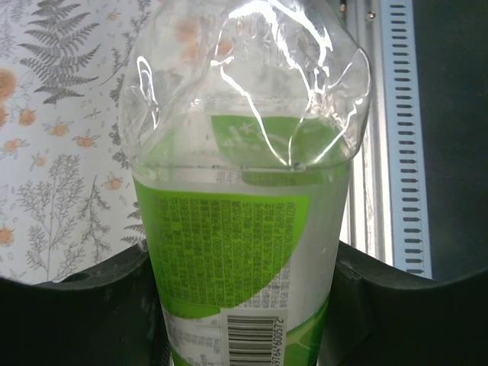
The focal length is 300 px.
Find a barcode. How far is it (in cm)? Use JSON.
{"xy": [255, 338], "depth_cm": 7.8}
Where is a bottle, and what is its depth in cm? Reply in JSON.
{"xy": [236, 177], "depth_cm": 6.1}
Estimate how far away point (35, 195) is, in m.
0.336
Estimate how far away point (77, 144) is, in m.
0.345
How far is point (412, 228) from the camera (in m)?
0.327
